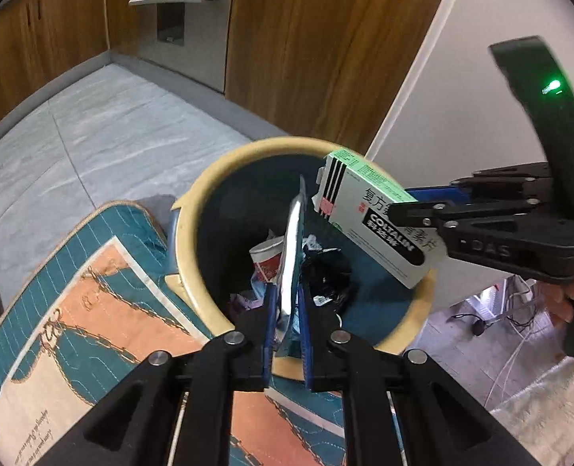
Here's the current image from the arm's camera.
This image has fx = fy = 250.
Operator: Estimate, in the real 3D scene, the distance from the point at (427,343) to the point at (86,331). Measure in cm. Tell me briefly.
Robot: roughly 60.4 centimetres
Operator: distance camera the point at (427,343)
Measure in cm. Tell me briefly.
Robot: Maybe 44.8 centimetres.
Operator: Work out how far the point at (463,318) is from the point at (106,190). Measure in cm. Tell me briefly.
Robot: My estimate is 97.7 centimetres.
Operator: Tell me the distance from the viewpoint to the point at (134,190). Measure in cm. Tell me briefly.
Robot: Its depth is about 50.6 centimetres.
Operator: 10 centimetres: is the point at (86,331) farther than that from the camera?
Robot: yep
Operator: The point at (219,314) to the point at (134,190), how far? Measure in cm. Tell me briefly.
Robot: My estimate is 49.5 centimetres.
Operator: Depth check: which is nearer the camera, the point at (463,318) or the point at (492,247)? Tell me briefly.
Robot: The point at (492,247) is closer to the camera.
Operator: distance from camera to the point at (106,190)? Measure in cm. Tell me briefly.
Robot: It's roughly 49.0 centimetres from the lens.
